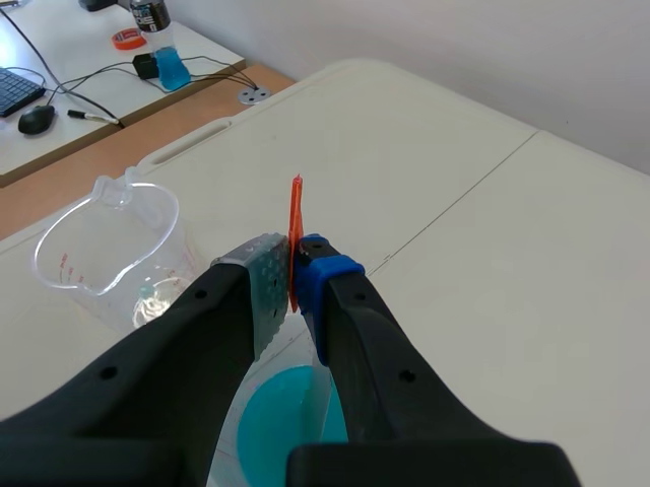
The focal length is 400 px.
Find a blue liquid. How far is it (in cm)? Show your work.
Location: (173, 71)
Edge pixels: (159, 74), (182, 62)
Apparent size = √((182 - 159)² + (74 - 62)²) = 26 px
True size ≈ 6.1 cm
Depth = focal length · true size / apparent size = 400 · 6.1 / 26 = 93.8 cm
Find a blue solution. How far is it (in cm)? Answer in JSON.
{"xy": [269, 431], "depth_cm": 22.1}
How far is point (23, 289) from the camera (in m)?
0.333
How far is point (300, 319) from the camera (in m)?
0.297
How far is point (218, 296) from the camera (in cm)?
8.8
